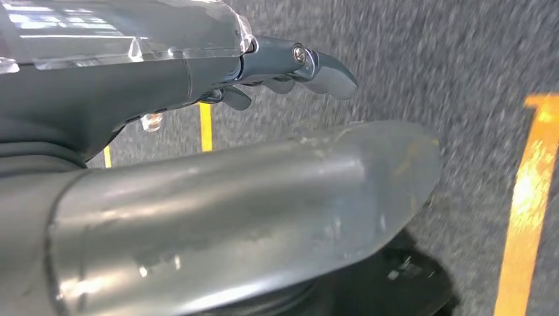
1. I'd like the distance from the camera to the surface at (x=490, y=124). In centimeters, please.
43.8
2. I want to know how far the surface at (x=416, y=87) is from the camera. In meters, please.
0.478
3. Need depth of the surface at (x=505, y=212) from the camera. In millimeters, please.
454
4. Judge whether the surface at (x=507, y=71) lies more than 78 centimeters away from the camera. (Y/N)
N
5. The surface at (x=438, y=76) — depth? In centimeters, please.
45.9
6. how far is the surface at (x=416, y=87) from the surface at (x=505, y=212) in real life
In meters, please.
0.248
